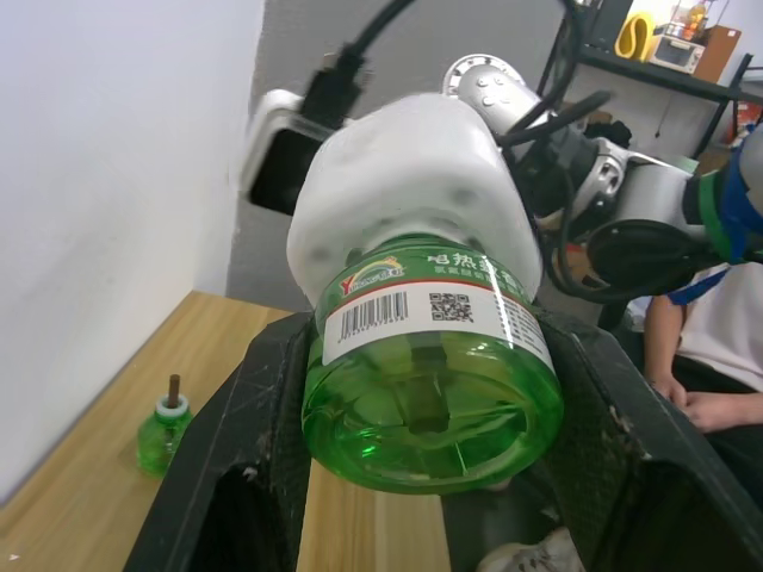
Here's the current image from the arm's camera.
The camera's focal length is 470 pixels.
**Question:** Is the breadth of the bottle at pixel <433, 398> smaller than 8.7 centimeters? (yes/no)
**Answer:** Yes.

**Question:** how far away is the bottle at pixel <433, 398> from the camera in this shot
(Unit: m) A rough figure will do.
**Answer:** 0.07

